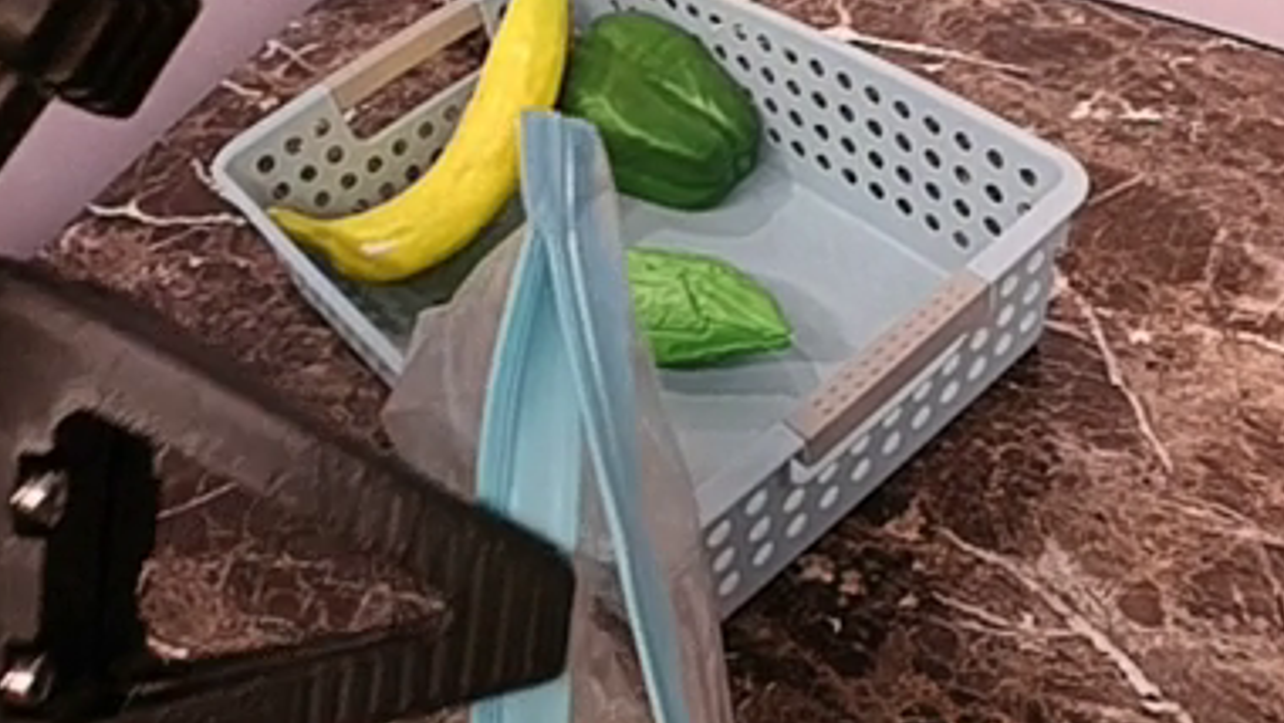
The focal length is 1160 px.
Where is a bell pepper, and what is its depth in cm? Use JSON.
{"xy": [677, 123], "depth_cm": 45.4}
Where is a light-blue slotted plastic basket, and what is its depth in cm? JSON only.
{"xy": [900, 217], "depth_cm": 44.2}
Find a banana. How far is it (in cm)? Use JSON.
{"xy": [427, 224], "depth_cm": 45.7}
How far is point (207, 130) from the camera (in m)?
0.639
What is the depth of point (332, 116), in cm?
47.9
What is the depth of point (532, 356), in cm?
13.6
